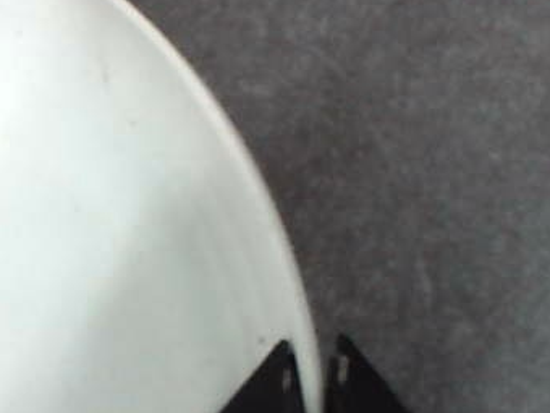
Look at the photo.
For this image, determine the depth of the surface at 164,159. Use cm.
14.2 centimetres
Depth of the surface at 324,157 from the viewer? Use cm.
14.7 centimetres
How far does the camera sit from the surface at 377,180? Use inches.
5.6 inches
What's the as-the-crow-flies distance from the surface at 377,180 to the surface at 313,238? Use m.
0.018 metres
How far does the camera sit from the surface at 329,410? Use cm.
11.1 centimetres
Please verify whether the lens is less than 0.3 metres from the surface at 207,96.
yes
